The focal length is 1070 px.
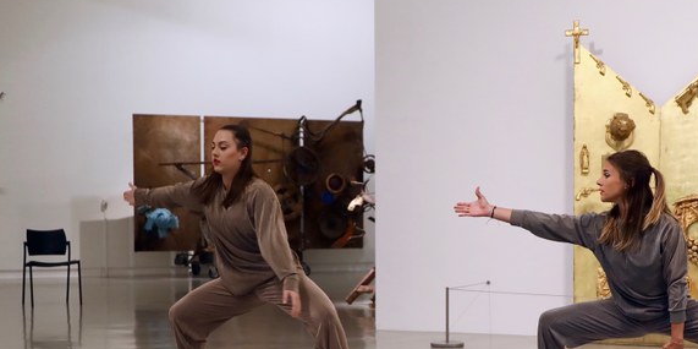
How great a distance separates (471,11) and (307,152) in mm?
6899

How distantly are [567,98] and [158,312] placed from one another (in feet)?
14.6

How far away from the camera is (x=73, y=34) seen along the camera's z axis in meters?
14.8

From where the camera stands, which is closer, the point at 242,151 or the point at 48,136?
the point at 242,151

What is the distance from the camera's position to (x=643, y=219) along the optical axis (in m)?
4.66

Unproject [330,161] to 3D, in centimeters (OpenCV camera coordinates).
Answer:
(-24, -18, 1495)

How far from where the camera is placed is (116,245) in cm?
1498

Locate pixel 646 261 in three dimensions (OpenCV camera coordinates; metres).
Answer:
(1.32, 0.38, 4.65)

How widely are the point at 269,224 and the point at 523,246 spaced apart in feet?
10.2

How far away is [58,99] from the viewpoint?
48.3 feet

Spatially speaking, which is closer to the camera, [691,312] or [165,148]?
[691,312]

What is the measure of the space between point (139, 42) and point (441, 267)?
26.5 ft

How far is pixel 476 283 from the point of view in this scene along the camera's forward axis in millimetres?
7976

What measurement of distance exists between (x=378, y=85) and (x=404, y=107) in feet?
0.97

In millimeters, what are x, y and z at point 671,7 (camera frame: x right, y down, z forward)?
(2273, -1182, 7410)

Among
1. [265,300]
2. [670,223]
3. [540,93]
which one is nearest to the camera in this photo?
[670,223]

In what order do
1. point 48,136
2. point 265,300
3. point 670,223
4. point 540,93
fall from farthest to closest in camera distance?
point 48,136 > point 540,93 > point 265,300 > point 670,223

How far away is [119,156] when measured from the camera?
586 inches

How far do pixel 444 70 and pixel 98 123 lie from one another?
7.72 m

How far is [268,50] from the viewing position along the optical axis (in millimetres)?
15353

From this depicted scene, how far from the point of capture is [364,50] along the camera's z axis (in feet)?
51.5

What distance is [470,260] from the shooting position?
8004 millimetres

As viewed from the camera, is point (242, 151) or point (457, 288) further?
point (457, 288)
